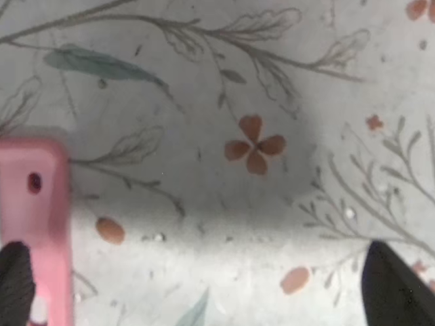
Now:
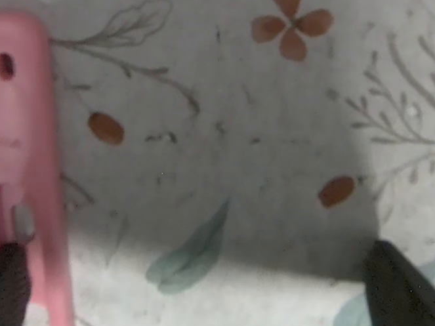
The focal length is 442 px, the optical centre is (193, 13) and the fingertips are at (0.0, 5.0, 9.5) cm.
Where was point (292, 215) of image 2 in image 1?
[260, 301]
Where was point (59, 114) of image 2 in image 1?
[73, 219]
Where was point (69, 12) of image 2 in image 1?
[85, 138]
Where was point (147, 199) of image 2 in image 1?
[141, 290]
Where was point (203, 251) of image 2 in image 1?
out of view
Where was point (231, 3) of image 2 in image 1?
[209, 131]
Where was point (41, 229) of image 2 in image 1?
[53, 318]
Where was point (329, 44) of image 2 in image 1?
[283, 161]
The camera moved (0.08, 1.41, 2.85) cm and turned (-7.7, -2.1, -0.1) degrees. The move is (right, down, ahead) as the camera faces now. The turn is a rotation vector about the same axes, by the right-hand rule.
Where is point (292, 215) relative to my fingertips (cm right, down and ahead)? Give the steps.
In image 1: (260, 301)
Lens distortion: small
With the camera's turn undone = (260, 301) rotated by (7.7, 2.1, 0.1) degrees = (271, 224)
Disparity in x = 271 - 292 = -21 px
Pixels from centre = 271 - 193 = 78 px
Depth = (focal length · move right - pixels from centre · move ahead) / disparity = (442 · 0.08 - 78 · 2.85) / (-21) = (35.36 - 222.3) / (-21) = -186.94 / (-21) = 8.9 cm
Right of the camera ≈ 2.0 cm
Down from the camera ≈ 3.8 cm
From the fingertips = (right, down, depth) - fingertips = (2.0, 3.8, 8.9) - (0.0, 5.0, 9.5) = (2.0, -1.2, -0.6) cm
If I closed now, would that point be between the fingertips? maybe
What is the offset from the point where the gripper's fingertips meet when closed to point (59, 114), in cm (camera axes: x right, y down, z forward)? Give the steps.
In image 1: (73, 219)
Lens distortion: small
With the camera's turn undone = (73, 219) rotated by (7.7, 2.1, 0.1) degrees = (96, 149)
Disparity in x = 96 - 59 = 37 px
Pixels from centre = 96 - 193 = -97 px
Depth = (focal length · move right - pixels from centre · move ahead) / disparity = (442 · 0.08 - (-97) · 2.85) / 37 = (35.36 - (-276.45)) / 37 = 311.81 / 37 = 8.4 cm
Right of the camera = (x - centre x) · depth / focal length = (59 - 193) · 8.4 / 442 = -2.5 cm
Down from the camera = (y - centre y) · depth / focal length = (114 - 13) · 8.4 / 442 = 1.9 cm
From the fingertips = (right, down, depth) - fingertips = (-2.5, 1.9, 8.4) - (0.0, 5.0, 9.5) = (-2.5, -3.1, -1.1) cm
If I closed now, would that point be between the fingertips? no
